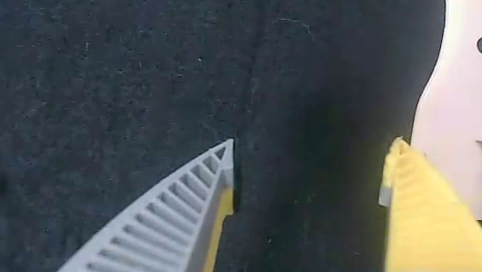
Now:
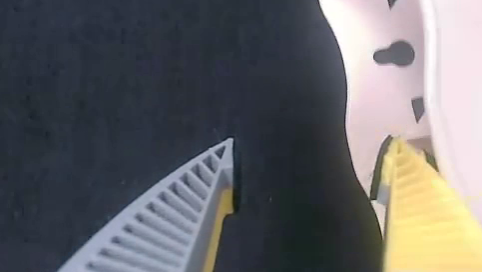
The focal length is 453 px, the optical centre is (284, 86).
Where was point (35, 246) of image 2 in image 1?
[314, 158]
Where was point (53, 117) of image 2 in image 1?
[346, 31]
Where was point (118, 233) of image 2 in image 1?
on the gripper
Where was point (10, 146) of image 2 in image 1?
[300, 53]
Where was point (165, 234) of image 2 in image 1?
on the gripper
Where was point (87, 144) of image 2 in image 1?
[377, 66]
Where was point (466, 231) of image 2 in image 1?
on the gripper
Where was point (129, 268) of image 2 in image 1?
on the gripper
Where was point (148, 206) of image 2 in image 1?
on the gripper
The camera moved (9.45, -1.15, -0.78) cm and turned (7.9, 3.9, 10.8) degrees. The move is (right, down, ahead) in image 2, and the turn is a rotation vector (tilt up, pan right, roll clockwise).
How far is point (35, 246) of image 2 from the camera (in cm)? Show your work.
Same point in image 1: (314, 158)
Lens distortion: small
Corrected for the turn = (314, 158) rotated by (-7.9, -3.9, -10.8) degrees = (303, 219)
Disparity in x = 303 - 35 = 268 px
Pixels from centre = 303 - 284 = 19 px
Depth = (focal length * move right - pixels from centre * move ahead) / disparity = (453 * 9.45 - 19 * (-0.78)) / 268 = (4280.85 - (-14.82)) / 268 = 4295.67 / 268 = 16.0 cm
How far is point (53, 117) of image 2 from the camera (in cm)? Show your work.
Same point in image 1: (346, 31)
Lens distortion: small
Corrected for the turn = (346, 31) rotated by (-7.9, -3.9, -10.8) degrees = (309, 86)
Disparity in x = 309 - 53 = 256 px
Pixels from centre = 309 - 284 = 25 px
Depth = (focal length * move right - pixels from centre * move ahead) / disparity = (453 * 9.45 - 25 * (-0.78)) / 256 = (4280.85 - (-19.5)) / 256 = 4300.35 / 256 = 16.8 cm
